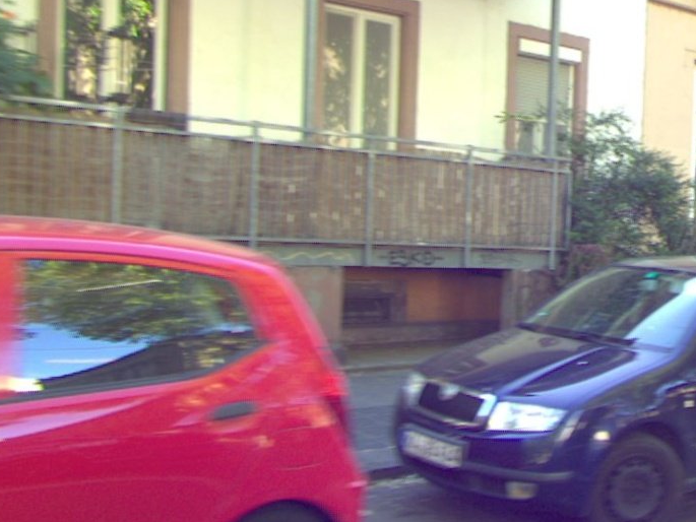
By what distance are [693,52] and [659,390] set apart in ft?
33.0

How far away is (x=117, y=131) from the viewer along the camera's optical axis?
336 inches

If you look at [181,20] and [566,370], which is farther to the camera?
[181,20]

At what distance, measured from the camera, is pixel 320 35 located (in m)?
11.0

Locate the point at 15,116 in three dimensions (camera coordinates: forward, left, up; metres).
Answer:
(8.19, 2.42, 1.04)

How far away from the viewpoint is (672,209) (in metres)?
11.6

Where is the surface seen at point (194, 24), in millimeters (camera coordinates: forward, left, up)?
(10395, 1447, 2232)

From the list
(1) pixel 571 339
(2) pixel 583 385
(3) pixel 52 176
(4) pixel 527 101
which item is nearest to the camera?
(2) pixel 583 385

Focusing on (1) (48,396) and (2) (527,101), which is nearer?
(1) (48,396)

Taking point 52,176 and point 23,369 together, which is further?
point 52,176

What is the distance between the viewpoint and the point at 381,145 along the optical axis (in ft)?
32.0

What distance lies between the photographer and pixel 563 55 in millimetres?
12758

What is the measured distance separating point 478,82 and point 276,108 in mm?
2636

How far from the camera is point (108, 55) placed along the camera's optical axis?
8776mm

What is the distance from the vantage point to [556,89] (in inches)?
430

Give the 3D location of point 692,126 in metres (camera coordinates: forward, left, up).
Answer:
(13.92, -4.94, 1.88)

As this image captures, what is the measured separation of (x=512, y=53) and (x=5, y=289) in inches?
378

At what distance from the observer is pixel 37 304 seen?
12.9 ft

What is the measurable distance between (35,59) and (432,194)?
12.4 ft

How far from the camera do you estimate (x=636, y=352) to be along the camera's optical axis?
17.0 ft

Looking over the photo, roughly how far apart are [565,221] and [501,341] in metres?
5.51

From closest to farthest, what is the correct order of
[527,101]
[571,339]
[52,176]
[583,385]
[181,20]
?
[583,385]
[571,339]
[52,176]
[181,20]
[527,101]

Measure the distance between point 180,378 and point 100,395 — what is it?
270mm
